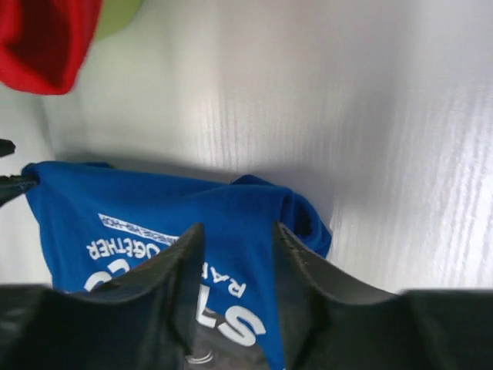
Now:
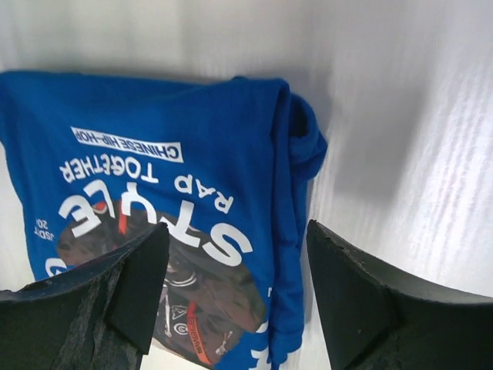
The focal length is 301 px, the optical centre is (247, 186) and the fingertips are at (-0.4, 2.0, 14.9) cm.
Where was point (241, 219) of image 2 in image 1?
[253, 303]
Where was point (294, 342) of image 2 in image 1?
out of view
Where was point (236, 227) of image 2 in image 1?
[249, 310]
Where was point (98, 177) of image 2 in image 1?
[122, 257]
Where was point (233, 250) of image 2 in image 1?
[247, 331]
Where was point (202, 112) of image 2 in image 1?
[214, 213]
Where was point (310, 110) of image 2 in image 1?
[312, 211]
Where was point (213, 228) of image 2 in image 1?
[228, 310]
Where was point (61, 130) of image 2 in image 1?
[89, 215]
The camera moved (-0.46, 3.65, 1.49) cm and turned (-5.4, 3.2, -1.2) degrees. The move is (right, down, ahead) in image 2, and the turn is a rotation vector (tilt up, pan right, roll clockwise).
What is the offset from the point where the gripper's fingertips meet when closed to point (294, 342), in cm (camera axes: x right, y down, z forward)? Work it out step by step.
Same point in image 1: out of view, so can't triangulate
Estimated depth ≈ 21.2 cm
Right of the camera = (x - centre x) · depth / focal length = (294 - 247) · 21.2 / 301 = 3.3 cm
Down from the camera = (y - centre y) · depth / focal length = (342 - 186) · 21.2 / 301 = 11.0 cm
Offset = (right, down, depth) - fingertips = (3.3, 11.0, 21.2) - (-0.4, 2.0, 14.9) = (3.7, 9.0, 6.3) cm
If I closed now, would that point be between the fingertips? no
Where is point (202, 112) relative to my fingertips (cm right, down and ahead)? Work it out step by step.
Same point in image 1: (214, 213)
Lens distortion: small
Without the rotation = (214, 213) rotated by (5.4, -3.2, 1.2) degrees = (197, 184)
Shift in y = 184 - 112 = 72 px
Pixels from centre = 184 - 186 = -2 px
Depth = (focal length · move down - pixels from centre · move ahead) / shift = (301 · 3.65 - (-2) · 1.49) / 72 = (1098.65 - (-2.98)) / 72 = 1101.63 / 72 = 15.3 cm
Right of the camera = (x - centre x) · depth / focal length = (202 - 247) · 15.3 / 301 = -2.3 cm
Down from the camera = (y - centre y) · depth / focal length = (112 - 186) · 15.3 / 301 = -3.8 cm
Offset = (right, down, depth) - fingertips = (-2.3, -3.8, 15.3) - (-0.4, 2.0, 14.9) = (-1.9, -5.8, 0.4) cm
If I closed now, would that point be between the fingertips? no
